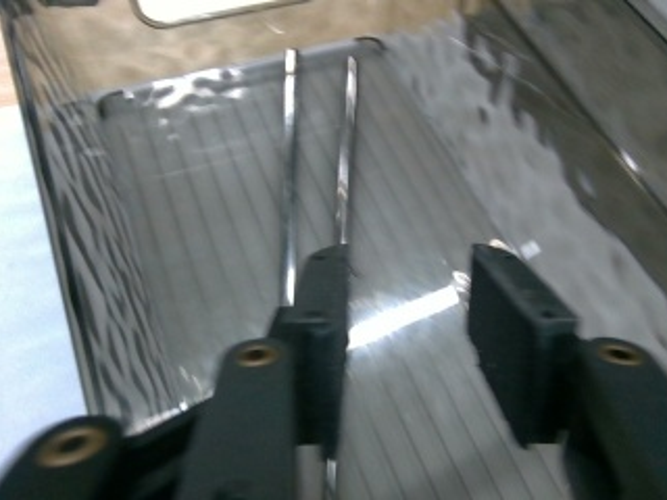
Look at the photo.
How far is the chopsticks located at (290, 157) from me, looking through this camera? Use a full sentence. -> From the viewpoint of this photo, the chopsticks located at (290, 157) is 21.1 centimetres away.
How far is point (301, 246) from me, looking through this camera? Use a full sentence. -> From the viewpoint of this photo, point (301, 246) is 19.2 centimetres away.
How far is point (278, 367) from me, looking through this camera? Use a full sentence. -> From the viewpoint of this photo, point (278, 367) is 6.8 centimetres away.
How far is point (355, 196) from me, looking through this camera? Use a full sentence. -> From the viewpoint of this photo, point (355, 196) is 20.4 centimetres away.
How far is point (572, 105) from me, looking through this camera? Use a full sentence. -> From the viewpoint of this photo, point (572, 105) is 20.0 centimetres away.
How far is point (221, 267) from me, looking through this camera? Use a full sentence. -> From the viewpoint of this photo, point (221, 267) is 18.6 centimetres away.
